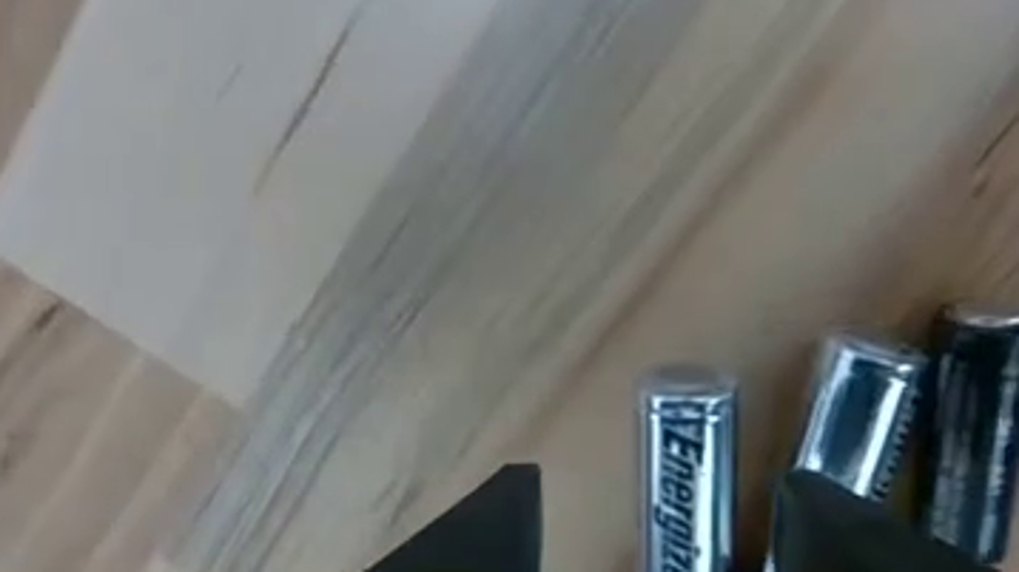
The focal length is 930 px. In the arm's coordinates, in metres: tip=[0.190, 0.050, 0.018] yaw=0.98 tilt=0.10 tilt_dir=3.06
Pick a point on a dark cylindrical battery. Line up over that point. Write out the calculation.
Dark cylindrical battery: pixel (983, 337)
Where the gripper would land: (656, 460)
Offset right in the picture ≈ 0.041 m
Offset up in the picture ≈ 0.019 m
Picture right, in the arm's axes = (cos(yaw), sin(yaw)) = (cos(0.98), sin(0.98)) = (0.557, 0.830)
Picture up, in the arm's axes = (-sin(yaw), cos(yaw)) = (-0.830, 0.557)
Move = offset right · picture right + offset up · picture up = 0.041 · (0.557, 0.830) + 0.019 · (-0.830, 0.557) = (0.007, 0.045) m
Goal = tip + move = (0.190, 0.050) + (0.007, 0.045) = (0.197, 0.095) m
Distance to move = √(0.007² + 0.045²) = 0.046 m
Lined up before moving (within 0.02 m)? 0.046 ≥ 0.02, so no
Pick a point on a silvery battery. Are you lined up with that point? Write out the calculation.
Silvery battery: pixel (687, 391)
Where the gripper would land: (656, 460)
Offset right in the picture ≈ 0.004 m
Offset up in the picture ≈ 0.010 m
Picture right, in the arm's axes = (cos(yaw), sin(yaw)) = (cos(0.98), sin(0.98)) = (0.557, 0.830)
Picture up, in the arm's axes = (-sin(yaw), cos(yaw)) = (-0.830, 0.557)
Move = offset right · picture right + offset up · picture up = 0.004 · (0.557, 0.830) + 0.010 · (-0.830, 0.557) = (-0.006, 0.009) m
Goal = tip + move = (0.190, 0.050) + (-0.006, 0.009) = (0.184, 0.059) m
Distance to move = √((-0.006)² + 0.009²) = 0.011 m
Lined up (within 0.02 m)? 0.011 < 0.02, so yes
